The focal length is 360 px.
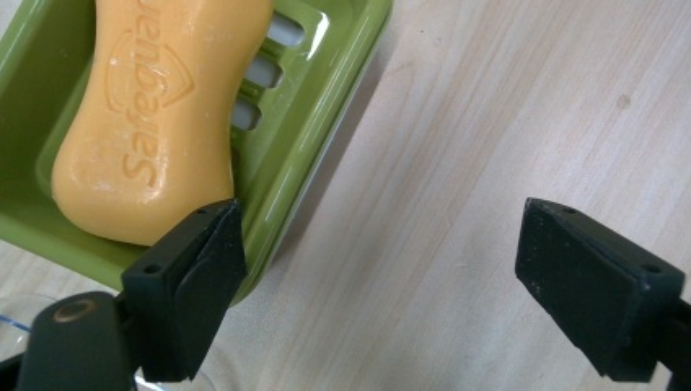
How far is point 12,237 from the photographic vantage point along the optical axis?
9.7cm

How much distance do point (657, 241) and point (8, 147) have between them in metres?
0.242

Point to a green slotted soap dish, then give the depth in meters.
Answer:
[326, 105], 0.105 meters

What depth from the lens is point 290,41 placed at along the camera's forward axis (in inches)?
5.12

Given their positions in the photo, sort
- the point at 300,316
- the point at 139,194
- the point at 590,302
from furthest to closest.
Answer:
the point at 300,316, the point at 139,194, the point at 590,302

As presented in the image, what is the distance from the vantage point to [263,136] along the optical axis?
12.8cm

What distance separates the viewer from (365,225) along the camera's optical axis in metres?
0.141

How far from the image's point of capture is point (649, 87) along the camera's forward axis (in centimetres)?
15.2

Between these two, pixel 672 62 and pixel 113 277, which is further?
pixel 672 62

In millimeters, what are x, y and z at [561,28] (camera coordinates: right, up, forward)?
(91, 71, 148)

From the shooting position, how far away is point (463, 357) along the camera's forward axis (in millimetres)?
146

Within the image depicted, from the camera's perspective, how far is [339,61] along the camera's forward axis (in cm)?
10.6

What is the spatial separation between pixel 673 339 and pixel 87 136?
13.5 cm

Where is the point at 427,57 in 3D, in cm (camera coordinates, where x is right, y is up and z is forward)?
(3.3, 5.6, 14.3)

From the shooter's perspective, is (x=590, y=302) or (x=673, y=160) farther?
(x=673, y=160)

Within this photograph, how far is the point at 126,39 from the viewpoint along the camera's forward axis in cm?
9.2

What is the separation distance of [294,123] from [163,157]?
4.1 centimetres

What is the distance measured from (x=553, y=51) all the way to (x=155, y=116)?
153mm
